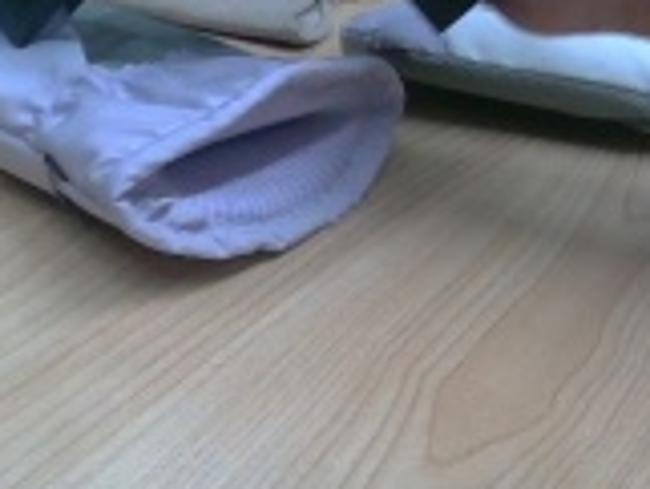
nearer the camera, the lilac glove near (155, 107) or the spot at pixel (498, 204) ... The lilac glove near (155, 107)
farthest of the spot at pixel (458, 272) and the spot at pixel (320, 454) ... The spot at pixel (458, 272)
distance from camera to the spot at pixel (260, 288) ... 22.7 cm
the spot at pixel (260, 22) depth ... 37.9 cm
3D distance between the spot at pixel (639, 292) and the lilac glove near (155, 107) ... 13.8 cm
range to the spot at pixel (639, 292) ... 24.8 cm
